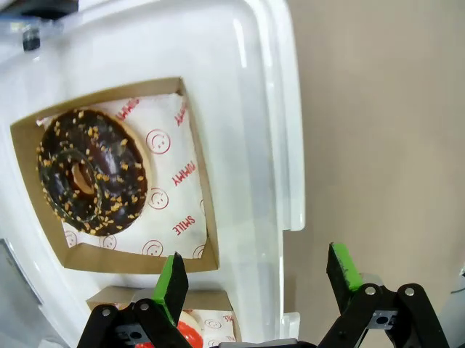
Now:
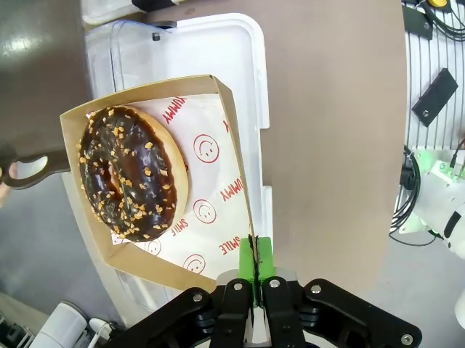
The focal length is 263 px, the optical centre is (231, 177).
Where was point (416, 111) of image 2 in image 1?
out of view
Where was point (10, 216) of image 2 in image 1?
out of view
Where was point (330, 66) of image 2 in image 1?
[412, 86]
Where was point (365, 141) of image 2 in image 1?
[446, 213]
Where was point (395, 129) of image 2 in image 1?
out of view
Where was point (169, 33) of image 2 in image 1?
[66, 26]
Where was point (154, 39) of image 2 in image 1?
[27, 45]
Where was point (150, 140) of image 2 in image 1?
moved
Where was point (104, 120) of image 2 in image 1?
moved
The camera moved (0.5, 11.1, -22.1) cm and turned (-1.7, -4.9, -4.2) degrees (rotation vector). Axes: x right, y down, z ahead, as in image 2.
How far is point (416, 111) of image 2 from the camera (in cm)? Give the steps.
Match in image 1: out of view, so can't triangulate
Estimated depth: about 48.7 cm
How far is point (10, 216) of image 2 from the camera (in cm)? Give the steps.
Match in image 1: out of view, so can't triangulate
Estimated depth: about 189.7 cm
